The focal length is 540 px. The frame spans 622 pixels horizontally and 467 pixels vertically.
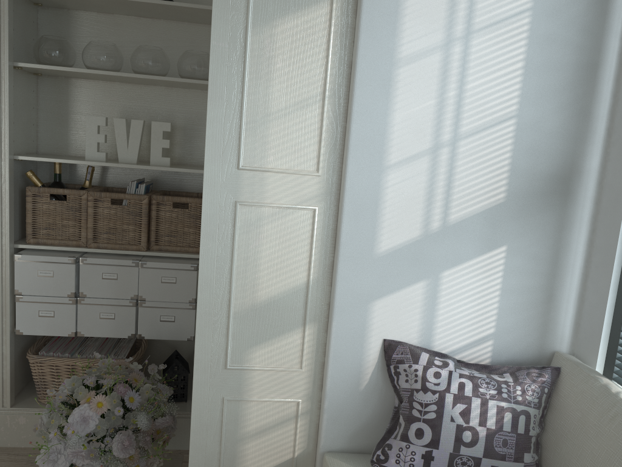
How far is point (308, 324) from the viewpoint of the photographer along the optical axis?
5.42 ft

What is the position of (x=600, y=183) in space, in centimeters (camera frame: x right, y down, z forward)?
(88, -15, 164)

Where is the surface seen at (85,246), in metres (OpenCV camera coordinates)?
(-1.07, 0.06, 2.56)

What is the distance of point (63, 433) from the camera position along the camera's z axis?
80.2 inches

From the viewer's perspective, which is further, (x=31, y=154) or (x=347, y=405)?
(x=31, y=154)

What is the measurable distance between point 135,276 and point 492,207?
166 centimetres

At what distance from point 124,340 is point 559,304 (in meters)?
2.16

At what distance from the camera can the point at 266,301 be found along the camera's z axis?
1.63 metres

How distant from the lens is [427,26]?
1.51m

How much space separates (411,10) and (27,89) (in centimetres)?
197

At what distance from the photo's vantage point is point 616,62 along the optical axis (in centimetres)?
159

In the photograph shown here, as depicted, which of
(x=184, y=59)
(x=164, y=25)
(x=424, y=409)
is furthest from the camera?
(x=164, y=25)

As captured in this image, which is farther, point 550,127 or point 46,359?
point 46,359

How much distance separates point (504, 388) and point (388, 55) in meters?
1.01

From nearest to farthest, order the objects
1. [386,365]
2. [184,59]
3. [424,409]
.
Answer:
[424,409] < [386,365] < [184,59]

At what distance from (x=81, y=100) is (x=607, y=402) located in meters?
2.61

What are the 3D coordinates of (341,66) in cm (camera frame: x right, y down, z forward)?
(9, -47, 153)

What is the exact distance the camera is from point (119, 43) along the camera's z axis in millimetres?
2709

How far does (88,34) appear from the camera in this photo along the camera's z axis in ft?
8.82

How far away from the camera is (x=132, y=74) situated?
2.43 metres

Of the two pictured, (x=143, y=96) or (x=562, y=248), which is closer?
(x=562, y=248)

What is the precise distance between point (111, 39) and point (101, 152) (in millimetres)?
600

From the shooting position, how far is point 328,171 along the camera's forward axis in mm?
1581
